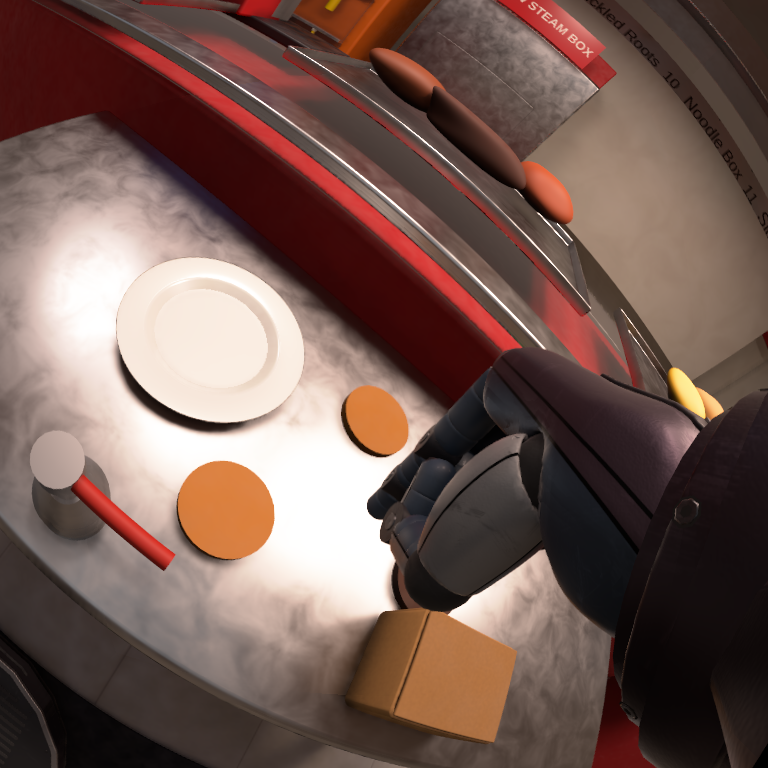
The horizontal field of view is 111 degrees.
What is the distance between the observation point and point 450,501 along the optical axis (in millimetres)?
81

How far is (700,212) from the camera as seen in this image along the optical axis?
7.019 feet

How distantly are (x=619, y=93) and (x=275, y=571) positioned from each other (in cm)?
321.7

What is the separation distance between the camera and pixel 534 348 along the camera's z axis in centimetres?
11.0

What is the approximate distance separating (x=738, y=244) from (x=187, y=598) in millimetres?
3738

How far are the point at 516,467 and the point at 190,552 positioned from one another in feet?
1.25

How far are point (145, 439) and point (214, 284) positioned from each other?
248 mm

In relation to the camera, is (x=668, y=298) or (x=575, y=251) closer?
(x=575, y=251)

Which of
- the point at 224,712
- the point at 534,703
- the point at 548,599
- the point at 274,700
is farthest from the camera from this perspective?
the point at 224,712

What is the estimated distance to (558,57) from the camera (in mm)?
1461

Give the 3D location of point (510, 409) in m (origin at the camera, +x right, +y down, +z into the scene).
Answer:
(0.030, 0.006, 0.092)

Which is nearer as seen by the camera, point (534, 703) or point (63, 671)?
point (534, 703)

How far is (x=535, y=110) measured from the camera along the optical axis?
5.589 ft

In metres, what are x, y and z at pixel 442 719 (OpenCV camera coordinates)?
(0.059, 0.338, 0.297)

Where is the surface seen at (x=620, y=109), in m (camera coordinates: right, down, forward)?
(1.662, -1.929, 1.968)

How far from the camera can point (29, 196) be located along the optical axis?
37.9 centimetres

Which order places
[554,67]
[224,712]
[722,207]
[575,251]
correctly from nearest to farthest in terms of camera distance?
[224,712] → [575,251] → [554,67] → [722,207]

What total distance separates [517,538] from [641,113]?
3217 mm

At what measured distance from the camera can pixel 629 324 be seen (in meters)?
1.18

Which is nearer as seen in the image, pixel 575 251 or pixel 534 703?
pixel 534 703

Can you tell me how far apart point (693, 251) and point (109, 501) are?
3557 millimetres

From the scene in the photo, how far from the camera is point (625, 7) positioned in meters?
1.29

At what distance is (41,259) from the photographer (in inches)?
14.39
